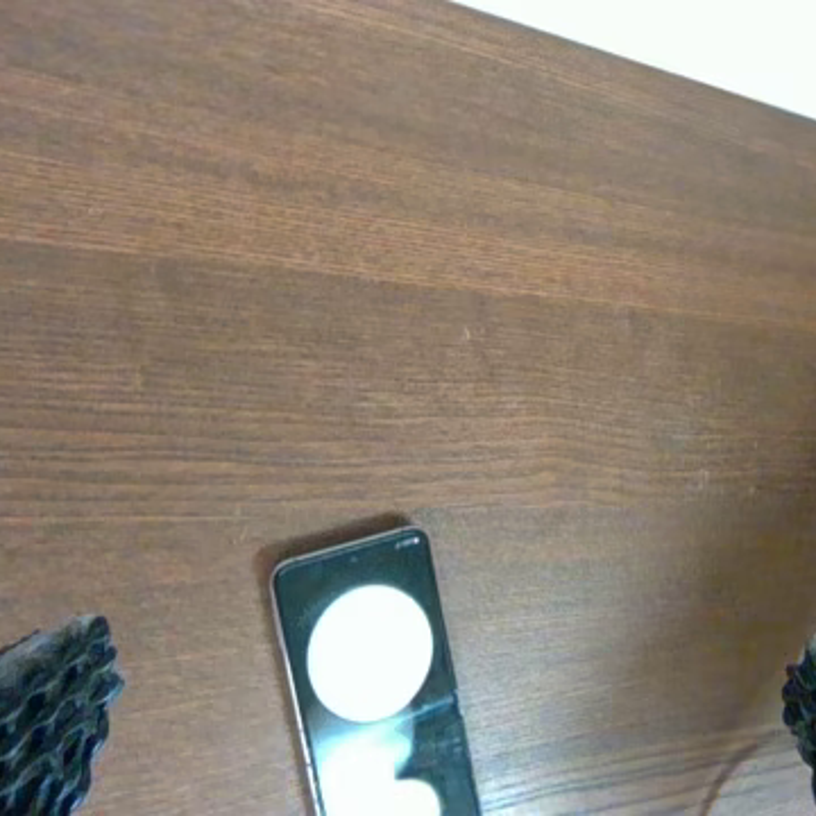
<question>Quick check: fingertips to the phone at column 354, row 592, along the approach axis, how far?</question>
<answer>About 17.6 cm.</answer>
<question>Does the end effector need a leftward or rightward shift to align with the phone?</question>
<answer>Easy: left.</answer>
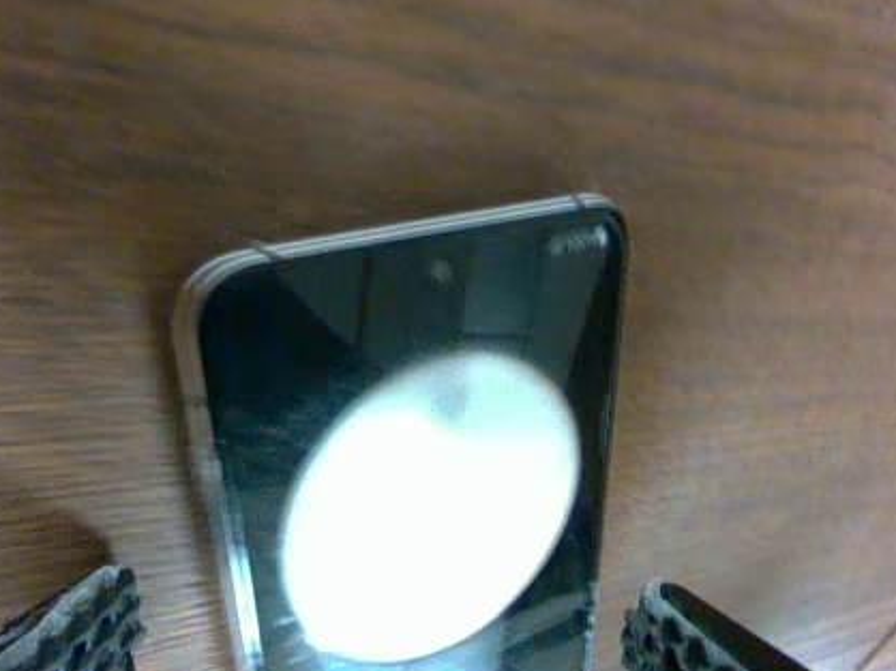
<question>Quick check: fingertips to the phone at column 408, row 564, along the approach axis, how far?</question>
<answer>About 1.9 cm.</answer>
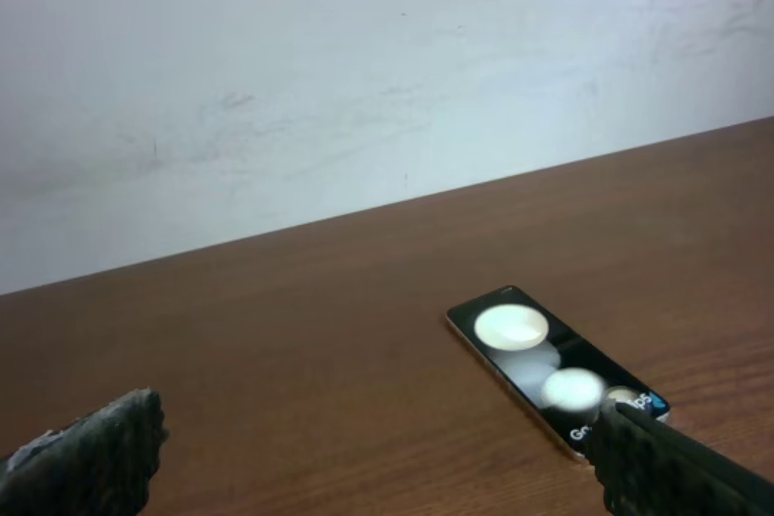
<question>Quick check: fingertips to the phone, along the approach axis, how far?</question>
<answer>About 18.5 cm.</answer>
